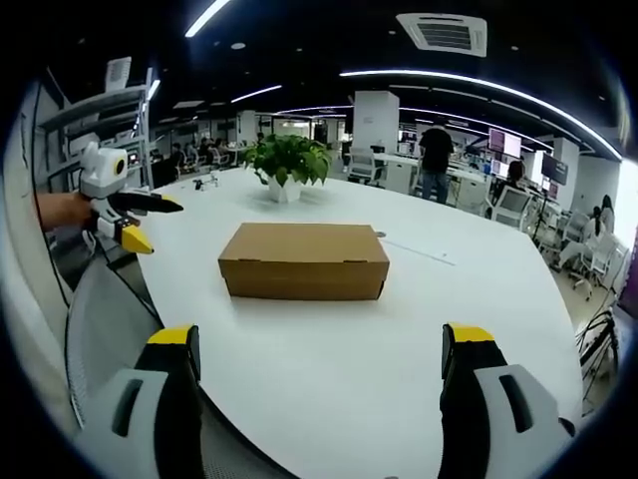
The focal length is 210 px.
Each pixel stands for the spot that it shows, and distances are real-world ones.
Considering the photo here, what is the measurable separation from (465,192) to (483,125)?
12.873ft

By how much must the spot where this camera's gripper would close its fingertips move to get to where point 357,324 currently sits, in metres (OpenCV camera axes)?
(0.052, 0.095, 0.201)

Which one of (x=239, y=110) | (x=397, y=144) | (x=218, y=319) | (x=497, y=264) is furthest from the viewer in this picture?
(x=239, y=110)

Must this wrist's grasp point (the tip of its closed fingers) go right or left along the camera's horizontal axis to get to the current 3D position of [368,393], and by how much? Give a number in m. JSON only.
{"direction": "right", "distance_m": 0.053}

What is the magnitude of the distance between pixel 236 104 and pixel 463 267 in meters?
7.26

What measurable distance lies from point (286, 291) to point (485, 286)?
0.48 meters

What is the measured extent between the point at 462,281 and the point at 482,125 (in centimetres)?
648.5

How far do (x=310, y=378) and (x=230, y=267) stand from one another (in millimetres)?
225

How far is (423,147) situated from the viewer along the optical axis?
2.41 meters

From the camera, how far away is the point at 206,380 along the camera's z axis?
0.21 m

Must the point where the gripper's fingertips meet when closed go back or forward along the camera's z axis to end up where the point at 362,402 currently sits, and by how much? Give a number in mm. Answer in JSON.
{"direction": "forward", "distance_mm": 75}

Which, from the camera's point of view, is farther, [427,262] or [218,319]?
[427,262]

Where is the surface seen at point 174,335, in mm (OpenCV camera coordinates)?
(-74, 51, 79)

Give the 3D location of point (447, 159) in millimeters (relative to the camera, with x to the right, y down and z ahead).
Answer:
(1670, -1006, 2261)

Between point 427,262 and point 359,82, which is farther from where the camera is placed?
point 359,82

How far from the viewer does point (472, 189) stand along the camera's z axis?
235.3 centimetres

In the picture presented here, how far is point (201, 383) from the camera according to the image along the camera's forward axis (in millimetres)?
206

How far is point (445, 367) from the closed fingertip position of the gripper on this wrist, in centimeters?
7.4

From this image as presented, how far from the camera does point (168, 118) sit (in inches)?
177.43

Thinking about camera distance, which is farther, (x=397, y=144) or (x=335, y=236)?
(x=397, y=144)

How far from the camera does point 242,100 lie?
5406 millimetres

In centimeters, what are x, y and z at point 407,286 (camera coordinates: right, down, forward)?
(18.7, 11.0, 41.4)

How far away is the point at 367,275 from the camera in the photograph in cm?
35.4

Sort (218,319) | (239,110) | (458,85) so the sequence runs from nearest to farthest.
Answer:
(218,319)
(458,85)
(239,110)

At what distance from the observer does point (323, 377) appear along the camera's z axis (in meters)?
0.24

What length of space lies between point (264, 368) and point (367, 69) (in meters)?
4.86

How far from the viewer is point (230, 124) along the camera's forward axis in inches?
221.84
